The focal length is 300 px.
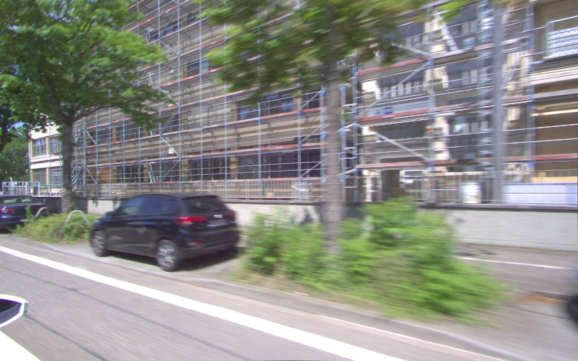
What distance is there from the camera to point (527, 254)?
6.23 metres

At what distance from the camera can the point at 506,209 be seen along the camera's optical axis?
21.9 feet

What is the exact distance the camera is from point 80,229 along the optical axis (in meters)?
9.05

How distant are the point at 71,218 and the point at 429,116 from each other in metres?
13.0

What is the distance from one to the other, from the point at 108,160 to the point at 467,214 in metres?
36.6

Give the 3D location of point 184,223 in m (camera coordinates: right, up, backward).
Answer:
(-1.98, -0.69, -5.60)

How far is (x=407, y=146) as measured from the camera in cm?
1326

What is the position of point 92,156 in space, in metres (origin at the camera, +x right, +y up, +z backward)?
(-23.42, 3.35, -35.22)

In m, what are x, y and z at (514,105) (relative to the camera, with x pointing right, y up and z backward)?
(7.74, 2.67, -10.17)

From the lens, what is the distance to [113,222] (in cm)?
674

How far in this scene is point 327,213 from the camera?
4.75m

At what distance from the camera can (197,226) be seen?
5800mm

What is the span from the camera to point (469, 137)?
39.9 ft

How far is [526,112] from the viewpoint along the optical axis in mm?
11005

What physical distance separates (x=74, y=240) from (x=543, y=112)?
16.5 m

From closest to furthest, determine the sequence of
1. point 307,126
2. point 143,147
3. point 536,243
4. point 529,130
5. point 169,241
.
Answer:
1. point 169,241
2. point 536,243
3. point 529,130
4. point 307,126
5. point 143,147

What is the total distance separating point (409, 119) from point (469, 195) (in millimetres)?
5071

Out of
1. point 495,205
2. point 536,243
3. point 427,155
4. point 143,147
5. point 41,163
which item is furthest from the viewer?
point 41,163

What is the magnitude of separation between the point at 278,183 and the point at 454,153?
1151cm

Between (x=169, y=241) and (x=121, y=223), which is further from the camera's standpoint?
(x=121, y=223)

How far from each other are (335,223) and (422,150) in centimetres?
984

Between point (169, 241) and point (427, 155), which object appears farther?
point (427, 155)

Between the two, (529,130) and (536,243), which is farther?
(529,130)
